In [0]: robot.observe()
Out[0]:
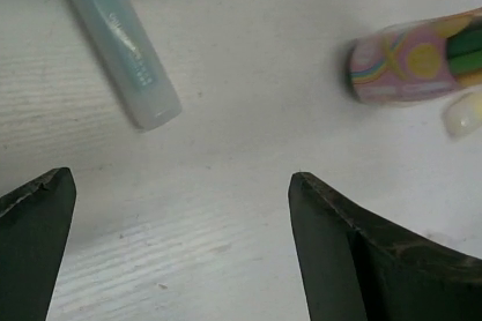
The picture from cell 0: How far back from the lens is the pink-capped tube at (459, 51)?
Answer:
218 millimetres
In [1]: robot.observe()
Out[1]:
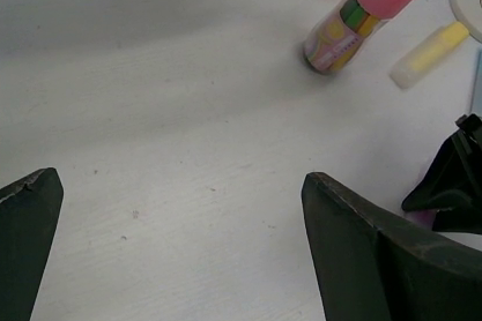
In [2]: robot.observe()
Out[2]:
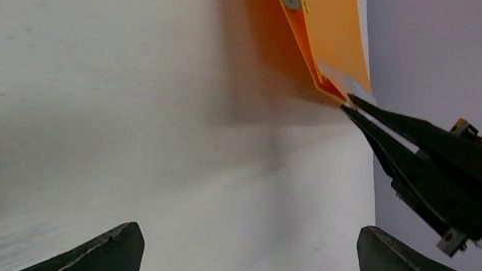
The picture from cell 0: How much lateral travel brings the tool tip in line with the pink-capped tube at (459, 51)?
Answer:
right 132 millimetres
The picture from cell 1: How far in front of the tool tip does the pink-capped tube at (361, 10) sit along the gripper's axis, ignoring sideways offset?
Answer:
227 millimetres
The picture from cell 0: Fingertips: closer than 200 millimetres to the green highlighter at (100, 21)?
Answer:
yep
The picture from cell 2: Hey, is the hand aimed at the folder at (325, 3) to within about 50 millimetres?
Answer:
nope
